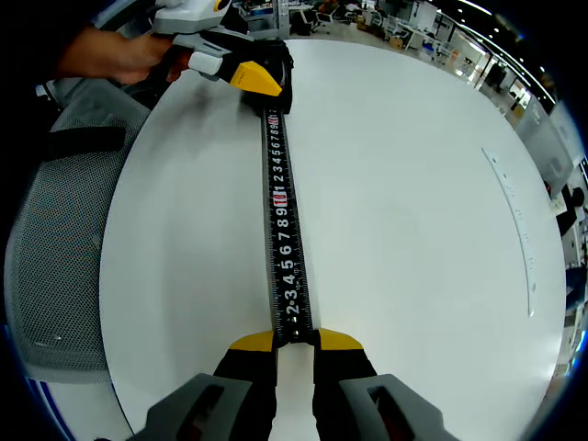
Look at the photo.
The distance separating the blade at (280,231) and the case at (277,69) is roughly 17.0 centimetres.
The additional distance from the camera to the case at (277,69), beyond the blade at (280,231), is 2.0 centimetres.
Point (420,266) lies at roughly 14.0 centimetres from the camera.
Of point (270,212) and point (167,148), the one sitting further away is point (167,148).
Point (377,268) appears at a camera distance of 14.0 centimetres.
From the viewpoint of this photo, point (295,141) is 17.9 centimetres away.
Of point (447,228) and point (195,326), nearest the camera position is point (195,326).
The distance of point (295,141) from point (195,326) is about 19.1 centimetres.
